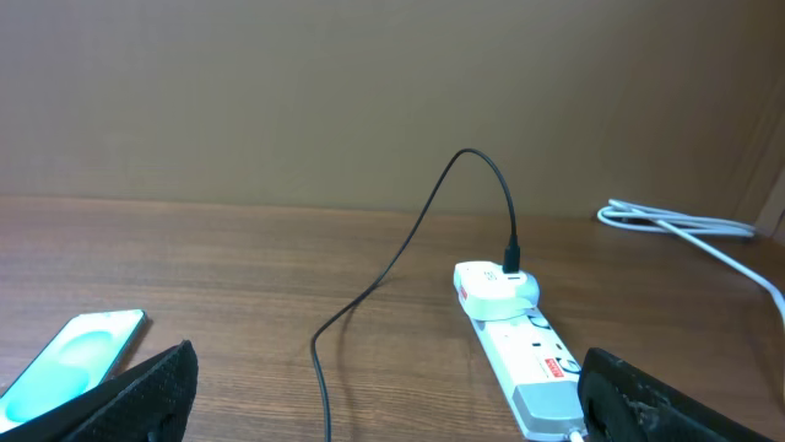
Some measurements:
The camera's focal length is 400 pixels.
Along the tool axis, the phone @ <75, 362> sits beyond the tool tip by 18 centimeters.
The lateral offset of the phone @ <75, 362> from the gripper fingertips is 26 centimeters left.
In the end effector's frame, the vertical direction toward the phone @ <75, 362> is down.
